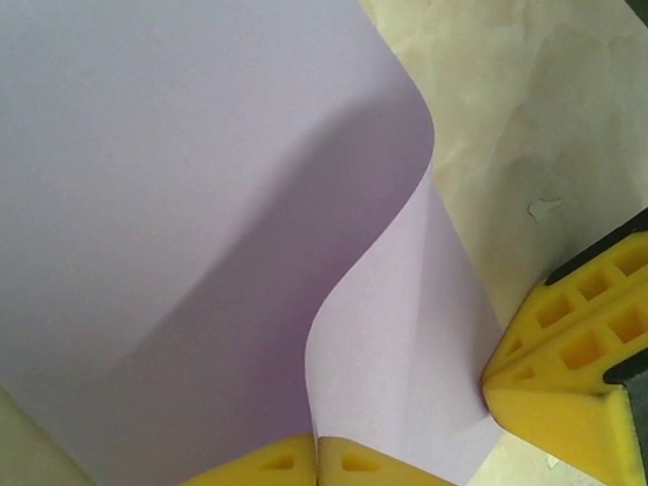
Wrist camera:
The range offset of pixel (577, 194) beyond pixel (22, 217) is 8.9 cm.
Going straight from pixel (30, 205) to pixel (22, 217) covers 0.2 cm.
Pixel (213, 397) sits 10.2 cm from the camera.
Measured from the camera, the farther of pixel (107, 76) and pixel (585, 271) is pixel (585, 271).
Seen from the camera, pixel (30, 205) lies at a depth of 8.4 cm.
